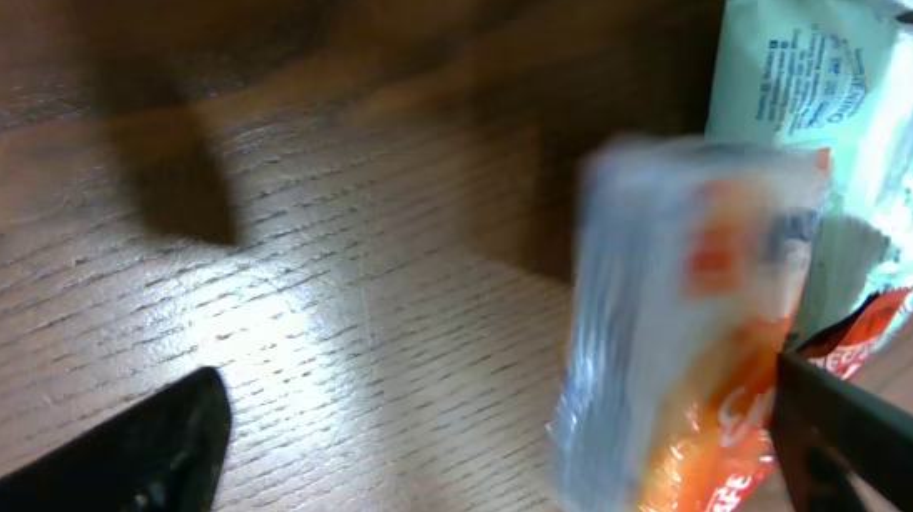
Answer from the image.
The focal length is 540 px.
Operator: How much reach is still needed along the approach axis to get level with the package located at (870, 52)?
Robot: 5.0 cm.
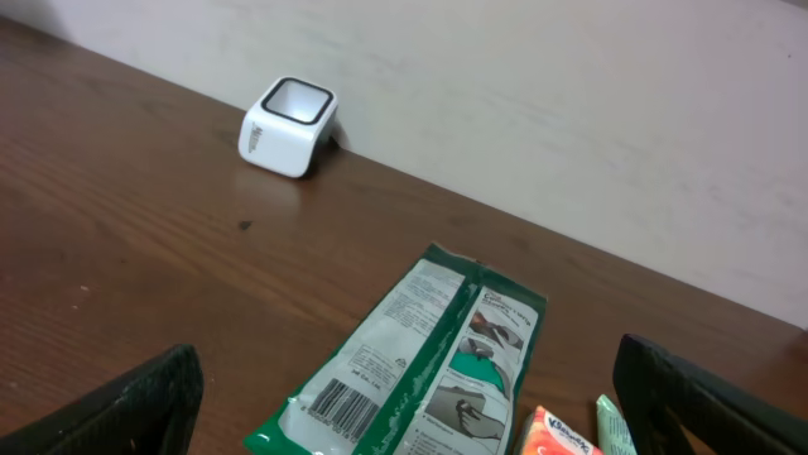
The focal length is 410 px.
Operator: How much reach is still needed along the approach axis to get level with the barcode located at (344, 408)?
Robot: 11.1 cm.
